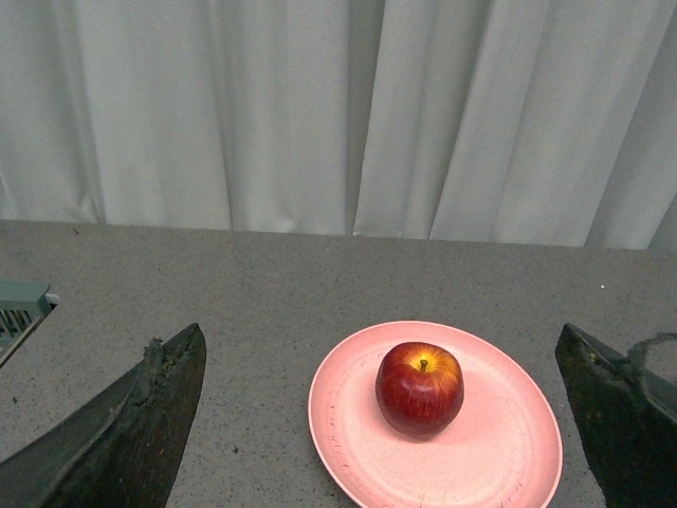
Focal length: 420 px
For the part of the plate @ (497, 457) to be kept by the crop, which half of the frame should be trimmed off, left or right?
Left
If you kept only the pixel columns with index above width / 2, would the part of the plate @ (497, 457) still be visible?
Yes
